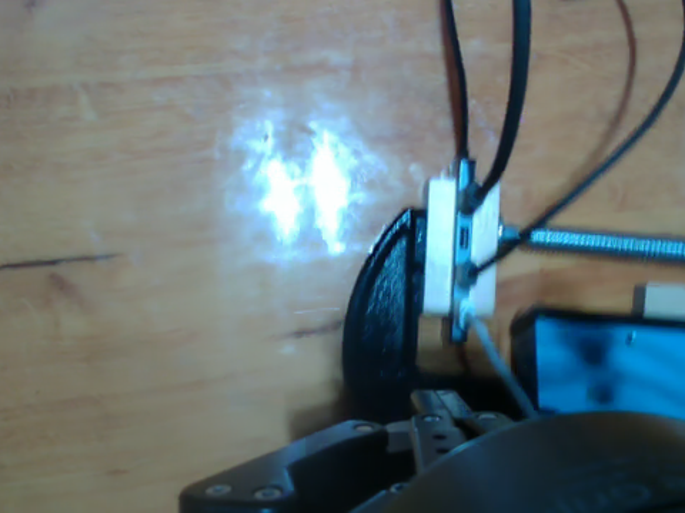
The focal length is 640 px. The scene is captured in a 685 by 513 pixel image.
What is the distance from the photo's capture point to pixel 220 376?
375 millimetres

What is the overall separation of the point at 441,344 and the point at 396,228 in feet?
0.241

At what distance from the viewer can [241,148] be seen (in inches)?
14.83

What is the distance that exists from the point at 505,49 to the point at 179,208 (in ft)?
0.696

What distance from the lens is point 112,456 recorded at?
1.224ft

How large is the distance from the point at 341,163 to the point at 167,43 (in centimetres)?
12.4

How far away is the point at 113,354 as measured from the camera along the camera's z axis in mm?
374

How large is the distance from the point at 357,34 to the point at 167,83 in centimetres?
11.5

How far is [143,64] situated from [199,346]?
168mm

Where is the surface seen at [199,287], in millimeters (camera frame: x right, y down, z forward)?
(-84, 18, 375)

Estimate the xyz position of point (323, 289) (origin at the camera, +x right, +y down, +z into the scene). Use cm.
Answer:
(-1.1, 2.0, 37.7)

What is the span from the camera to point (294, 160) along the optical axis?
377 mm

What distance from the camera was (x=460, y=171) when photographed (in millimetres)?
348

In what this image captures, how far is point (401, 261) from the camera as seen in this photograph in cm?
36.2

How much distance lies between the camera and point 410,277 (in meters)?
0.362

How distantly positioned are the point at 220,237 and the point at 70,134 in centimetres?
10.6

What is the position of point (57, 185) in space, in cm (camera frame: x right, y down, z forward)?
(-16.6, -4.1, 37.4)

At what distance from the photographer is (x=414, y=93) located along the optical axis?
14.92 inches
